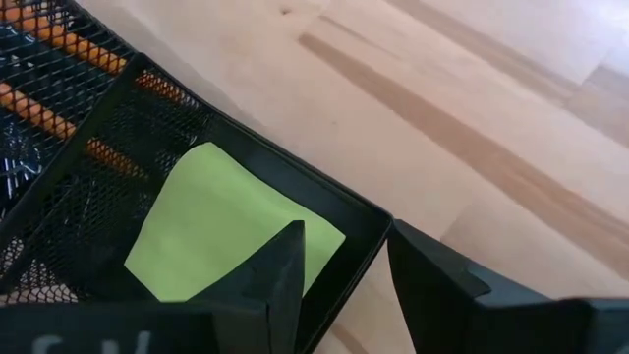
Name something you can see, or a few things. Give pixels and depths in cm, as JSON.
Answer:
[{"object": "orange pencil", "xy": [59, 40], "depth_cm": 14.7}]

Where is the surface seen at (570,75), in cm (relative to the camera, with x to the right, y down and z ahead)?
(10.2, -4.2, 12.9)

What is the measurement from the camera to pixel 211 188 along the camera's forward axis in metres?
0.138

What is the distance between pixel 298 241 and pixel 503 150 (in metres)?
0.094

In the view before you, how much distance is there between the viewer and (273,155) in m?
0.140

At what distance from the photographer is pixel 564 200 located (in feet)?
0.397

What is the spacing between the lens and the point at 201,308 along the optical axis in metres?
0.035

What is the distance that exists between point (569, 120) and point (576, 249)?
1.99 inches

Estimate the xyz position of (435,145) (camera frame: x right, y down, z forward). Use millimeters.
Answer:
(48, -14, 133)

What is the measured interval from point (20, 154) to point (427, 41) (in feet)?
0.610

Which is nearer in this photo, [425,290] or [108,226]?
[425,290]

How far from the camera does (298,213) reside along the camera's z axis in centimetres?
13.2

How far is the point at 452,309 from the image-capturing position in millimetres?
65

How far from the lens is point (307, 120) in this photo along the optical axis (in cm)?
14.5

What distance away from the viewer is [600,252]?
4.56 inches

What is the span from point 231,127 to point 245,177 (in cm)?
2.6

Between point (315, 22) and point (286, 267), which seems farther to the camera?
point (315, 22)

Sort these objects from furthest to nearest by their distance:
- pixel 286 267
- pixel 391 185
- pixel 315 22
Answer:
pixel 315 22 > pixel 391 185 > pixel 286 267
